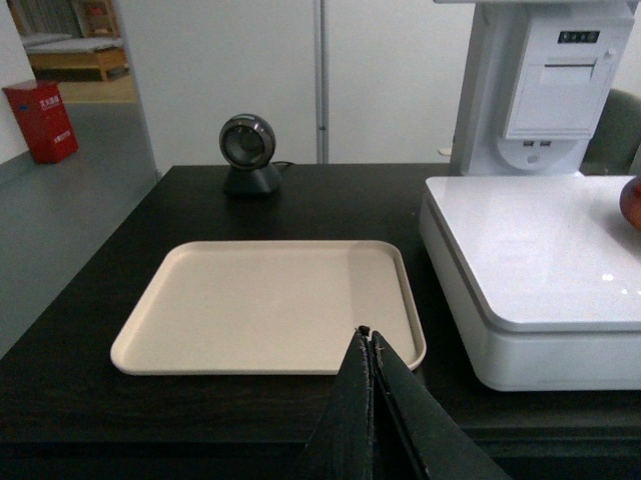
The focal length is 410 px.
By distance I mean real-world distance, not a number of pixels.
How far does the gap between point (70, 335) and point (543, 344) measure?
453mm

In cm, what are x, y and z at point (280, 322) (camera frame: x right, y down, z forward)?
(-5.3, 8.0, 43.1)

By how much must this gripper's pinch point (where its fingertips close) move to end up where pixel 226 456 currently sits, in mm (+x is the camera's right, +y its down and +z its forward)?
(-94, 150, 229)

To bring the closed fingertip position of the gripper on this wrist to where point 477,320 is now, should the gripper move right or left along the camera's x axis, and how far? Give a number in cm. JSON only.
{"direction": "right", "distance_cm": 11.5}

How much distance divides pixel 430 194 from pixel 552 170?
0.814 ft

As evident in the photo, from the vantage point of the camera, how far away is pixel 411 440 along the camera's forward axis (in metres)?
0.066

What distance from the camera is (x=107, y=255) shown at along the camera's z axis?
0.549 meters

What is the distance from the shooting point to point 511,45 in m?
0.508

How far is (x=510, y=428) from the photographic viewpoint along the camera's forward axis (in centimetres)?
32.4

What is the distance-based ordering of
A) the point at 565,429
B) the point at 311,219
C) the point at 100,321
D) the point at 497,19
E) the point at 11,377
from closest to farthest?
1. the point at 565,429
2. the point at 11,377
3. the point at 100,321
4. the point at 497,19
5. the point at 311,219

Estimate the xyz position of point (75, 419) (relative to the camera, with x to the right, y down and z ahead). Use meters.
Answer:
(-0.218, 0.147, 0.340)

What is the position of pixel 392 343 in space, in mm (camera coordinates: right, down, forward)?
(61, 95, 400)

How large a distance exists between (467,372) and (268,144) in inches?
18.45

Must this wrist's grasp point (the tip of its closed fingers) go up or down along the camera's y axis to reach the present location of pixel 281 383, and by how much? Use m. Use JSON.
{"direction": "down", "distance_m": 0.102}

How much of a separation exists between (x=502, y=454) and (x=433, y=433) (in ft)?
1.039

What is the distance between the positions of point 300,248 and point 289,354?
188 millimetres

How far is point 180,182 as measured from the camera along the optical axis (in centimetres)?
75.4

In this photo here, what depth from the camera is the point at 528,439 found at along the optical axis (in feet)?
1.059

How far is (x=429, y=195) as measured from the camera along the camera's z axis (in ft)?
1.658

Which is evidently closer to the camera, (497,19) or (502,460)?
(502,460)

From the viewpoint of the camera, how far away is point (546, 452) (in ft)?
1.061

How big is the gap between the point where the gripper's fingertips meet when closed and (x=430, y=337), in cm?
32.7

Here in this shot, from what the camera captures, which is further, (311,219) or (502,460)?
(311,219)

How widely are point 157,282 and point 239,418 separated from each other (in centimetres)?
22.0

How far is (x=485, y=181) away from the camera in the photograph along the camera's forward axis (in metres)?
0.524

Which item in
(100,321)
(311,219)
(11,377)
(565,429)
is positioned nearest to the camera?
(565,429)

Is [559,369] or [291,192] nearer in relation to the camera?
[559,369]
